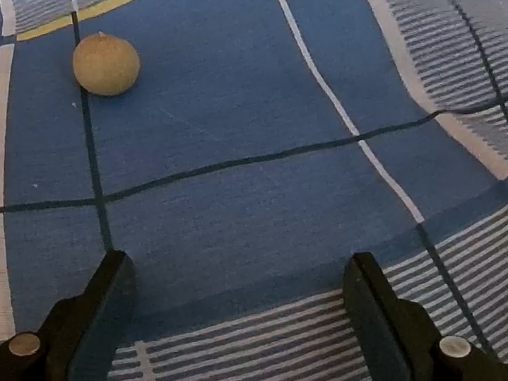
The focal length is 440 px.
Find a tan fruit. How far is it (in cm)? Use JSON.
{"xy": [104, 63], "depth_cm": 15.9}
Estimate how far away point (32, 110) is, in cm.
16.3
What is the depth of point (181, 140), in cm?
15.6
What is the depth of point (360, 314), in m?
0.098
